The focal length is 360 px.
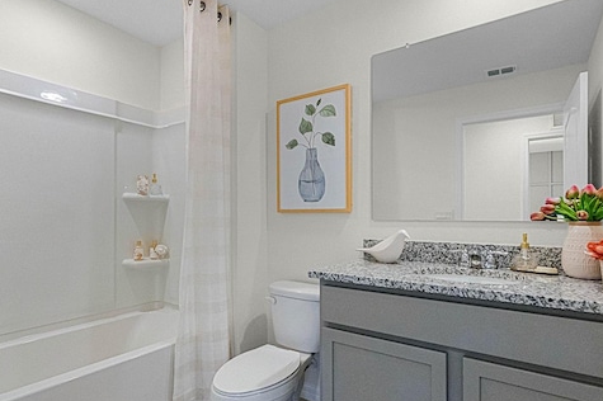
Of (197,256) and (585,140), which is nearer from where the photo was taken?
(585,140)

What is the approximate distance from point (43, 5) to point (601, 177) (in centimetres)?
311

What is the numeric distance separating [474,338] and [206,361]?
1.45 meters

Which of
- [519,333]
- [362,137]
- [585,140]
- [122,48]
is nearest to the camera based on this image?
[519,333]

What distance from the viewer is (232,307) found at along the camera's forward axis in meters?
2.21

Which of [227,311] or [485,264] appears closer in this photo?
[485,264]

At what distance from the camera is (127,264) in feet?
8.44

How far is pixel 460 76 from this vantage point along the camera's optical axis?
178cm

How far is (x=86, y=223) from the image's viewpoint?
2416 millimetres

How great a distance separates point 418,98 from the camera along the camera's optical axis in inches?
74.7

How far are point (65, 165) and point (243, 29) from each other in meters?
1.43

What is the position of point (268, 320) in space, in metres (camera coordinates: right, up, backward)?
(-0.22, -0.81, -2.37)

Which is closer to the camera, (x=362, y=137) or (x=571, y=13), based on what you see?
(x=571, y=13)

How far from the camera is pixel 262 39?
2477 millimetres

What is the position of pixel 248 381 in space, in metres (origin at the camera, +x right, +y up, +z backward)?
(-0.24, -0.81, -1.56)

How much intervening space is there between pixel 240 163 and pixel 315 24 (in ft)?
3.20

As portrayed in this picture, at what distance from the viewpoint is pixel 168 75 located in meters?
2.90

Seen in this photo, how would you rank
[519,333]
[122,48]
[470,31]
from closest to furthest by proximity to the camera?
[519,333] → [470,31] → [122,48]

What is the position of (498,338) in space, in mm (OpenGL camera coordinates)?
(614, -431, -1093)

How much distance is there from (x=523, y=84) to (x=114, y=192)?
2.56 meters

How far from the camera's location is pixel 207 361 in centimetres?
198

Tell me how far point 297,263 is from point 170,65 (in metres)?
1.88

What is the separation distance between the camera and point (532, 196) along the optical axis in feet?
5.19
